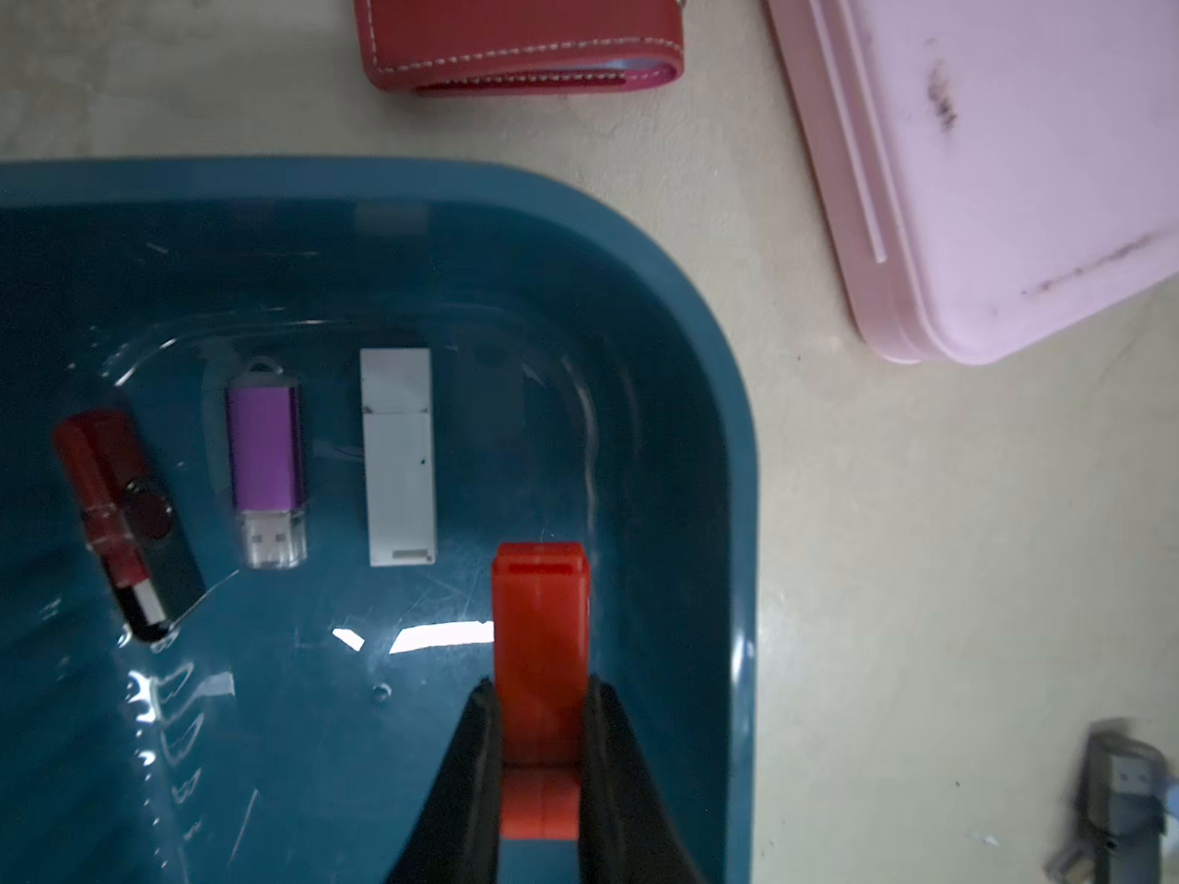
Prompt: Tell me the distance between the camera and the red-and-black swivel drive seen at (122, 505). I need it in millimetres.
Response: 122

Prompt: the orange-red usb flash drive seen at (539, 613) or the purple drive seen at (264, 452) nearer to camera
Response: orange-red usb flash drive

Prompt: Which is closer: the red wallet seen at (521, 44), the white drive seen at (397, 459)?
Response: red wallet

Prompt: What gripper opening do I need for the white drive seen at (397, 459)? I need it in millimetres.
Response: 18

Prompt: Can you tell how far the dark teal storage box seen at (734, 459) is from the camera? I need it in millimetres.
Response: 84

